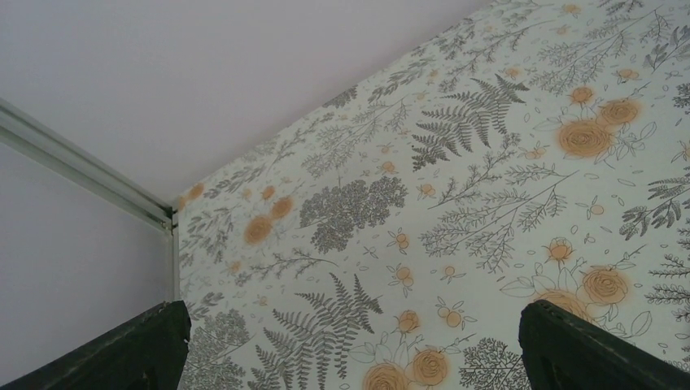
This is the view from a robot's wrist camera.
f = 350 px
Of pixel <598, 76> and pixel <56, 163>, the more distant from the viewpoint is pixel <56, 163>.
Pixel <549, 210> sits 12.1 inches from the camera.
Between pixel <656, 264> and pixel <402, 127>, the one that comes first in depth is pixel <656, 264>.
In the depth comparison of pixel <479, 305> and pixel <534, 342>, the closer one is pixel <534, 342>.
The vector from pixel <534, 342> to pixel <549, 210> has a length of 10.1 inches.
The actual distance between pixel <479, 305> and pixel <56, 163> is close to 19.9 inches.
